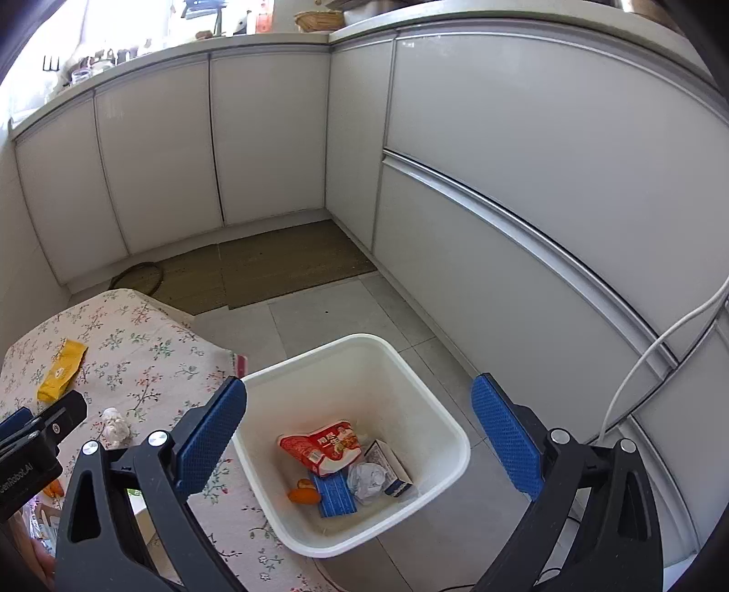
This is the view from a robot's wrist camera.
From the viewpoint of this photo, point (352,450) is 41.5 centimetres away.
Along the camera's viewing axis, point (374,493) is 38.2 centimetres out.
Point (578,305) is at a depth of 30.2 centimetres.
Comparing point (414,207) with point (444,458), the nearer to the camera is point (444,458).
Point (237,360) is at a depth of 37.3 centimetres.
